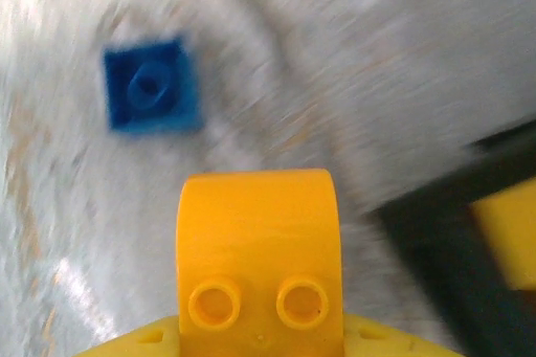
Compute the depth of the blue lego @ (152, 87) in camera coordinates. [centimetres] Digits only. 15
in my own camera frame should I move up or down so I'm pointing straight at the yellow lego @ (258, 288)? up
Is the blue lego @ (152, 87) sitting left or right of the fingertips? left
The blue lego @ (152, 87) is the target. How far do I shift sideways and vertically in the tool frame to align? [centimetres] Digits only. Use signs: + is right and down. [-4, -4]
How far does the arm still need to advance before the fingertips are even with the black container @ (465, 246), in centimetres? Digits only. 3
